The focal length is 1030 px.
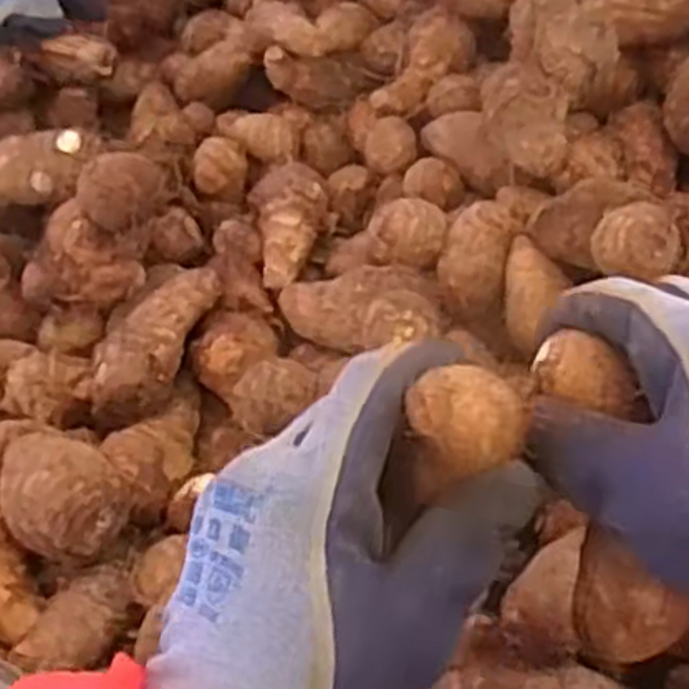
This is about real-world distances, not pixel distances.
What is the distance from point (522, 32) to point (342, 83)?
0.13m

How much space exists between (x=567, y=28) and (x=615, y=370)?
270 mm

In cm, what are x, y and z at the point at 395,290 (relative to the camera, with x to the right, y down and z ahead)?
(2.6, -2.7, 51.5)

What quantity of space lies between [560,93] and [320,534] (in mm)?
332

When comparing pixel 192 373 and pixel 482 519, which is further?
pixel 192 373

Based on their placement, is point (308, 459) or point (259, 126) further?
point (259, 126)

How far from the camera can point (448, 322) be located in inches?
20.60

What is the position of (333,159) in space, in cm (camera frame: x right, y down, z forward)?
(-0.6, -11.3, 62.2)

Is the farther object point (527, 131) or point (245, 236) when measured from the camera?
point (245, 236)

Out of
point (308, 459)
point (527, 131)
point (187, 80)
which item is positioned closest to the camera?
point (308, 459)

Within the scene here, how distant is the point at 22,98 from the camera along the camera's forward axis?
0.66m

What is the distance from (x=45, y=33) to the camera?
2.112 feet

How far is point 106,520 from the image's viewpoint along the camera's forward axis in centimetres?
46.5

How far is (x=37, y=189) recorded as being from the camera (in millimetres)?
601

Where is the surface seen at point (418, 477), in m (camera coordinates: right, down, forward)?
(0.023, 0.040, 0.318)

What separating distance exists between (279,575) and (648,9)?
1.375 ft

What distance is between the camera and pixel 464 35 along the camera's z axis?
0.62m

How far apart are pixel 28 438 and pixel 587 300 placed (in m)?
0.28

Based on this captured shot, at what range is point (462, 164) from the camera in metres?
0.58

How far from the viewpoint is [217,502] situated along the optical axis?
30.5cm

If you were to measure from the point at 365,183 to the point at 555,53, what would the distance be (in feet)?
0.45

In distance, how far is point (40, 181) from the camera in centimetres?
60.0

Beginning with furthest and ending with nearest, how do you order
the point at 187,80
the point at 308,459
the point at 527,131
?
the point at 187,80 → the point at 527,131 → the point at 308,459
